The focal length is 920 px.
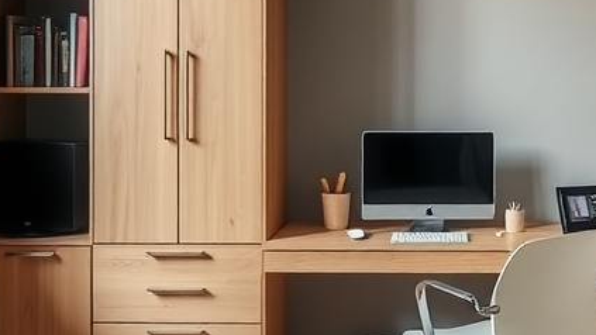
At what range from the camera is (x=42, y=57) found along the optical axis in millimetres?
3625

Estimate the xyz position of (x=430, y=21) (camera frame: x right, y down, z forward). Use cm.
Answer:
(53, -59, 367)

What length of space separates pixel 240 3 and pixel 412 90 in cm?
80

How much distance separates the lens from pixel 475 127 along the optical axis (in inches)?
145

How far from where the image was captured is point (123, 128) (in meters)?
3.48

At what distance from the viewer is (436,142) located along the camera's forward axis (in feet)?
11.5

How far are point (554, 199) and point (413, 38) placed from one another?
0.87 m

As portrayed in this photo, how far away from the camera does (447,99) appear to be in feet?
12.1

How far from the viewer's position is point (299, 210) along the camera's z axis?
12.6 feet

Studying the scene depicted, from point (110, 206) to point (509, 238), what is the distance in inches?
57.5

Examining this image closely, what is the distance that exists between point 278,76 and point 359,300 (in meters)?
0.98

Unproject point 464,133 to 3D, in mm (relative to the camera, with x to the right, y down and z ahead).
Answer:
(634, -131, 3460)

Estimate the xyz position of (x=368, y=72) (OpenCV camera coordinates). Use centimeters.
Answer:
(29, -39, 373)

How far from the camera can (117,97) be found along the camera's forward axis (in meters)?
3.48

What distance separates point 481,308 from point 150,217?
1.34 m

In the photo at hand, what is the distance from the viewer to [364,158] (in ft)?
11.6

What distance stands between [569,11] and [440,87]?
2.00 feet

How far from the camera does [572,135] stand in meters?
3.60
